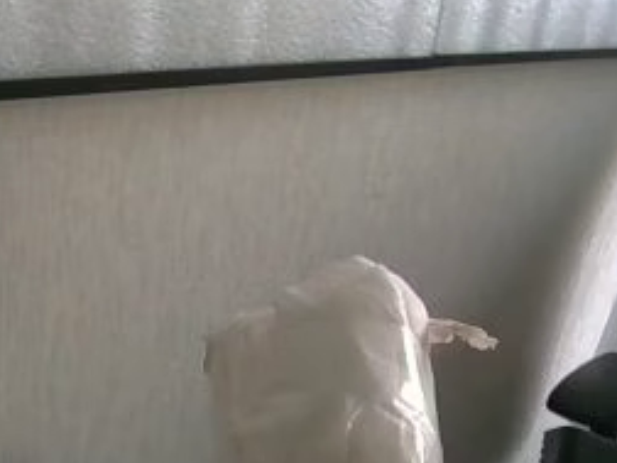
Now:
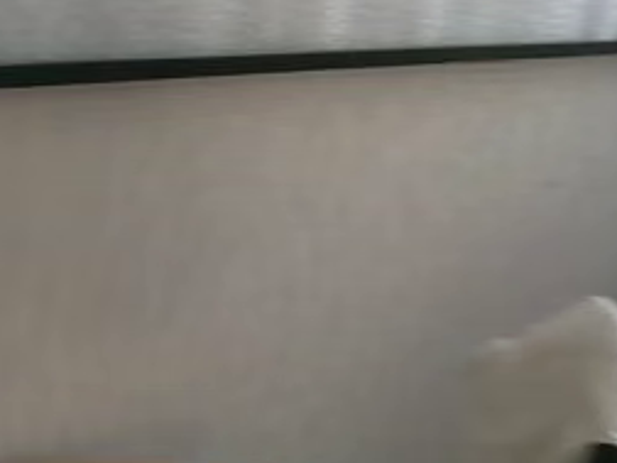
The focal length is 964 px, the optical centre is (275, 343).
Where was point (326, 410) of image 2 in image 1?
[164, 430]
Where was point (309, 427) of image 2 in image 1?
[147, 448]
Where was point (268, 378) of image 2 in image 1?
[100, 401]
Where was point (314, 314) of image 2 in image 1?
[145, 335]
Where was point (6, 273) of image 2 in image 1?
out of view
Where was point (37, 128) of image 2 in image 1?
out of view
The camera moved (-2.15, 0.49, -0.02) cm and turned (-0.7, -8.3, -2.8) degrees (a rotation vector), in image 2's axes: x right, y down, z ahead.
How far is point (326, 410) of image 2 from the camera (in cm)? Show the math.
Same point in image 1: (164, 430)
Lens distortion: small
With the camera's turn undone = (164, 430) rotated by (0.7, 8.3, 2.8) degrees = (300, 416)
Parallax in x = 300 - 326 = -26 px
Pixels from centre = 300 - 275 = 25 px
Depth = (focal length · move right - pixels from centre · move ahead) / parallax = (964 · (-2.15) - 25 · (-0.02)) / (-26) = (-2072.6 - (-0.5)) / (-26) = -2072.1 / (-26) = 79.7 cm
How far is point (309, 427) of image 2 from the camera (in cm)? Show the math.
Same point in image 1: (147, 448)
Lens distortion: small
With the camera's turn undone = (147, 448) rotated by (0.7, 8.3, 2.8) degrees = (283, 432)
Parallax in x = 283 - 309 = -26 px
Pixels from centre = 283 - 275 = 8 px
Depth = (focal length · move right - pixels from centre · move ahead) / parallax = (964 · (-2.15) - 8 · (-0.02)) / (-26) = (-2072.6 - (-0.16)) / (-26) = -2072.44 / (-26) = 79.7 cm
